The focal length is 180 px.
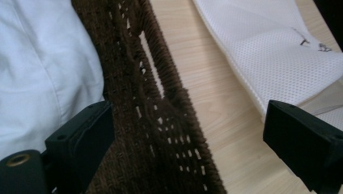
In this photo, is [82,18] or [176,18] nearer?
[82,18]

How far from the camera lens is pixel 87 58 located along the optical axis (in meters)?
0.192

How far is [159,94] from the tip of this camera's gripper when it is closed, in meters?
0.078

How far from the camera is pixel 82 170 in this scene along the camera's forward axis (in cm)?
6.3

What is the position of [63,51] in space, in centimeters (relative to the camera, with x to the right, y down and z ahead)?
(-10.8, -4.6, 17.5)

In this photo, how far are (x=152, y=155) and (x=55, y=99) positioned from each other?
5.03 inches

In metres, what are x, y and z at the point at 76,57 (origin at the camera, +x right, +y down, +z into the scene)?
(-0.096, -0.040, 0.178)

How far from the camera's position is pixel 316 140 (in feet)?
0.209

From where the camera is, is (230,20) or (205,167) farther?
(230,20)

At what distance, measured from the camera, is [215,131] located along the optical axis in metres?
0.265

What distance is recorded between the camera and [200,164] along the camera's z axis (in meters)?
0.140

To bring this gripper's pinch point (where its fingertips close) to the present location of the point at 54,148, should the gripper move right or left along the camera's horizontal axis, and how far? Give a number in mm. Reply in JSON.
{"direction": "left", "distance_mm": 49}

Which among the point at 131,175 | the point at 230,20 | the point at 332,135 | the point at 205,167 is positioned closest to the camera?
the point at 332,135

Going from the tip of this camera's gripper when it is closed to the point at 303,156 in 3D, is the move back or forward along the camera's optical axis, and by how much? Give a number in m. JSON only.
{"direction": "back", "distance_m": 0.043}

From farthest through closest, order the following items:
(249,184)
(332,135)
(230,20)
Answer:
(230,20) > (249,184) > (332,135)

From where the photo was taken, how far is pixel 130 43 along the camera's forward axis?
202mm

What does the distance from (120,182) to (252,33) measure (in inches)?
11.46

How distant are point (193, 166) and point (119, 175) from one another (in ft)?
0.332

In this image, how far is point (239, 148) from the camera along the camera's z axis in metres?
0.270

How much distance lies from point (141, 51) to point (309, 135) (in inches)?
6.57

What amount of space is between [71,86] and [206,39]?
231 millimetres

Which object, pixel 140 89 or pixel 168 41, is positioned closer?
pixel 140 89

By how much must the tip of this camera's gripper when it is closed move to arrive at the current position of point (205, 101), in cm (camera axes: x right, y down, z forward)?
(4.3, 0.1, 16.0)

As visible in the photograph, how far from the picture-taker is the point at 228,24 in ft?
1.020

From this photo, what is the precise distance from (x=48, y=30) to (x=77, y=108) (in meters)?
0.089

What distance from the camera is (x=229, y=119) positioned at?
0.914 ft

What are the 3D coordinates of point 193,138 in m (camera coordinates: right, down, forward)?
(0.017, 0.033, 0.138)
